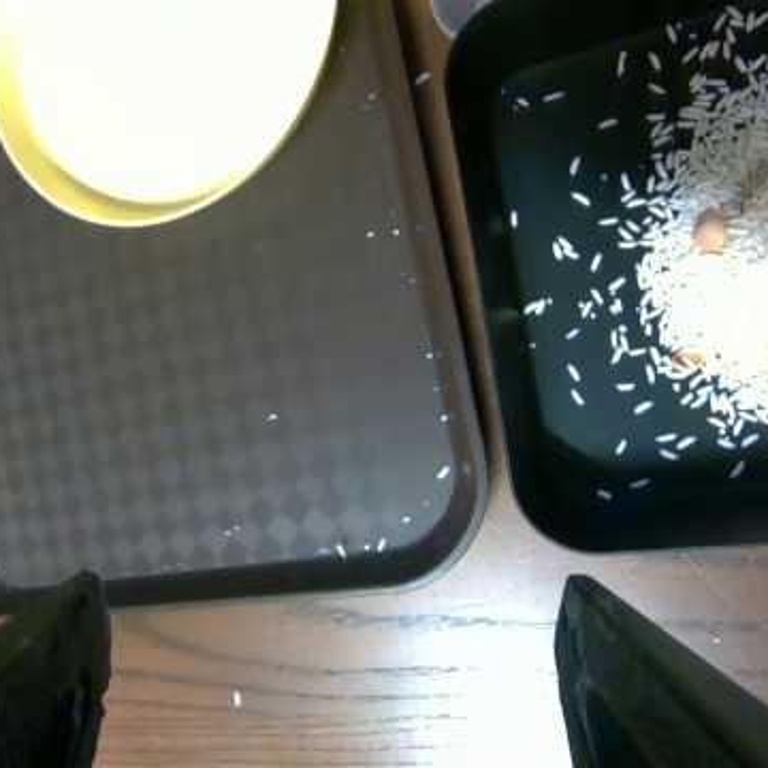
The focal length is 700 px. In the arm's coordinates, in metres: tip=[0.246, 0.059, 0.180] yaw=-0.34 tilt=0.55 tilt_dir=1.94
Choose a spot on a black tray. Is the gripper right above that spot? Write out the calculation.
Black tray: pixel (536, 45)
Where the gripper would land: (504, 463)
Error right in the image ≈ 0.010 m
Error up in the image ≈ 0.153 m
Image right, in the arm's axes = (cos(yaw), sin(yaw)) = (cos(-0.34), sin(-0.34)) = (0.943, -0.333)
Image up, in the arm's axes = (-sin(yaw), cos(yaw)) = (0.333, 0.943)
Move = error right × image right + error up × image up = 0.010 × (0.943, -0.333) + 0.153 × (0.333, 0.943) = (0.060, 0.141) m
New position = tip + move = (0.246, 0.059) + (0.060, 0.141) = (0.306, 0.200) m
Length of the move = √(0.060² + 0.141²) = 0.153 m
Lined up (within 0.02 m)? 0.153 ≥ 0.02, so no
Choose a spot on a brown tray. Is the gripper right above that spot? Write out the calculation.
Brown tray: pixel (190, 395)
Where the gripper would land: (504, 463)
Error right in the image ≈ -0.142 m
Error up in the image ≈ 0.023 m
Image right, in the arm's axes = (cos(yaw), sin(yaw)) = (cos(-0.34), sin(-0.34)) = (0.943, -0.333)
Image up, in the arm's axes = (-sin(yaw), cos(yaw)) = (0.333, 0.943)
Move = error right × image right + error up × image up = -0.142 × (0.943, -0.333) + 0.023 × (0.333, 0.943) = (-0.126, 0.069) m
New position = tip + move = (0.246, 0.059) + (-0.126, 0.069) = (0.120, 0.128) m
Length of the move = √((-0.126)² + 0.069²) = 0.144 m
Lined up (within 0.02 m)? 0.144 ≥ 0.02, so no
